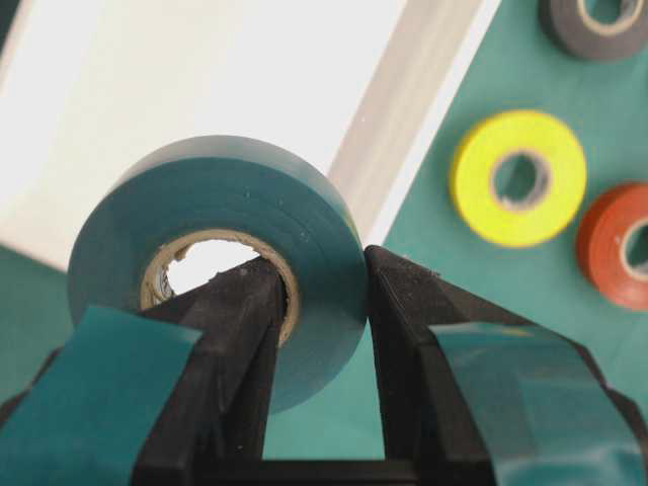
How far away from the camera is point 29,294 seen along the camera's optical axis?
0.392 meters

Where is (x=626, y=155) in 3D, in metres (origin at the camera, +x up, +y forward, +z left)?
(0.050, 0.390, -0.190)

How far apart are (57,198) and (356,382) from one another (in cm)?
21.5

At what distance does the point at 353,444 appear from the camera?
1.377 feet

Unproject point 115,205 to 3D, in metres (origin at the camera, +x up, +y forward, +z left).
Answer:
(0.007, 0.140, 0.043)

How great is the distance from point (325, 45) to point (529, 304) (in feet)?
0.664

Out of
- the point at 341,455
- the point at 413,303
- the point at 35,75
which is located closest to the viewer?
the point at 413,303

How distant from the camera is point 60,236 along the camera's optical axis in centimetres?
37.8

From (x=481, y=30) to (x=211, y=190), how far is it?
0.819 ft

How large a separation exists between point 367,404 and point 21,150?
25.8 centimetres

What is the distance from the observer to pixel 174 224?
0.142 meters

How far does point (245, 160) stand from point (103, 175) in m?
0.267

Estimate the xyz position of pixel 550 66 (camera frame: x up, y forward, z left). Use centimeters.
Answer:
(10.1, 37.7, -13.9)

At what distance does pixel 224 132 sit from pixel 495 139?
156 mm

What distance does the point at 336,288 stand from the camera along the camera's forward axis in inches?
5.96

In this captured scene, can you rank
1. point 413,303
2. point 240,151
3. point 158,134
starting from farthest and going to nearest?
point 158,134 > point 240,151 > point 413,303

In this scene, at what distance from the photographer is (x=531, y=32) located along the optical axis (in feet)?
1.223

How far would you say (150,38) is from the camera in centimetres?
36.5

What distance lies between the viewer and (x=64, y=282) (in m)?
0.391

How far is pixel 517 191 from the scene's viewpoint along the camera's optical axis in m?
0.388

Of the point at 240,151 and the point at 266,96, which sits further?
the point at 266,96

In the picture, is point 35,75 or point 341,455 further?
point 341,455

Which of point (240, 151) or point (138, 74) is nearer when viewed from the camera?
point (240, 151)
